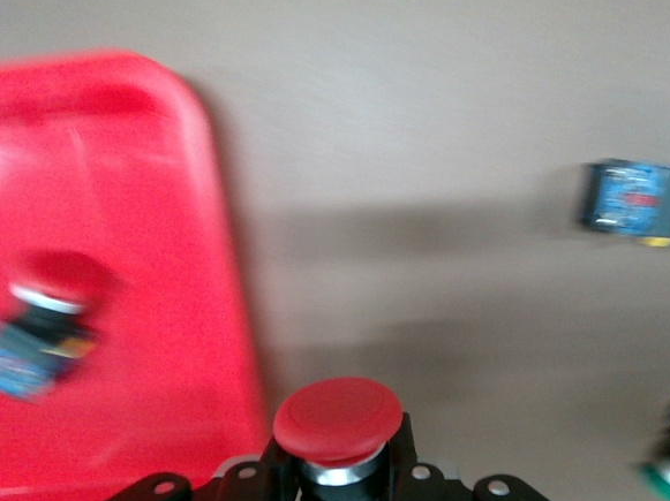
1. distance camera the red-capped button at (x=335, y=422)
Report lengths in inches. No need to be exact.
5 inches
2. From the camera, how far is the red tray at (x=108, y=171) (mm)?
239 millimeters
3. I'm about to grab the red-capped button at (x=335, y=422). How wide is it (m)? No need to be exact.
0.04 meters
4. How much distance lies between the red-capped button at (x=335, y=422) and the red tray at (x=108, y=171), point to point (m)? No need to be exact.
0.20 meters
